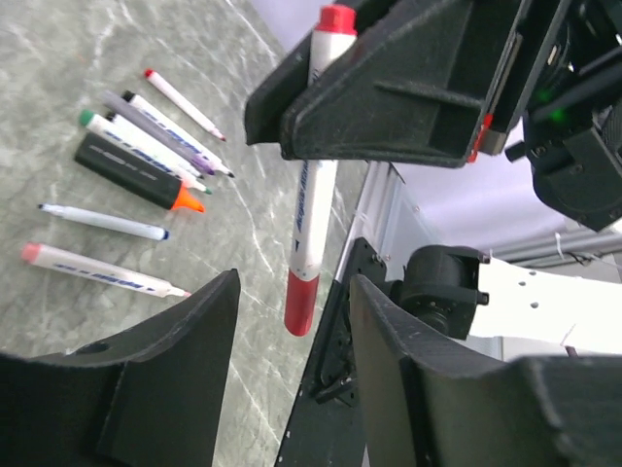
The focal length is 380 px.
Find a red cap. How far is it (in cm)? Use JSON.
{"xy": [337, 18], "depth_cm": 11.3}
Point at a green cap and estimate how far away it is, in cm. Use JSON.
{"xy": [87, 116], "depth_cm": 26.7}
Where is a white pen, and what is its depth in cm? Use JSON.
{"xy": [68, 213], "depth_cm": 24.3}
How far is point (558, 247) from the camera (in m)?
0.617
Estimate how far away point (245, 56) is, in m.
0.426
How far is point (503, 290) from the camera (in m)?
0.336
